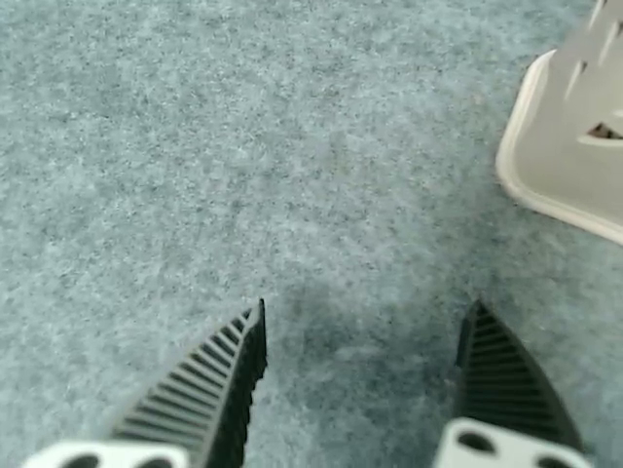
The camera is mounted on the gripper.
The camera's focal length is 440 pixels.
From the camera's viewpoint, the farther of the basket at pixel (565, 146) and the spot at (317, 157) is the spot at (317, 157).
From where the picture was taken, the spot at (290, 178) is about 14.3cm away.
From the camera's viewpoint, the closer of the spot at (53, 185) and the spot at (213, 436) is the spot at (213, 436).
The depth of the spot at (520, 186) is 14.1cm.
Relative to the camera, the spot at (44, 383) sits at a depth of 12.5cm.
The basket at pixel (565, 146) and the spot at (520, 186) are 2.4cm apart.
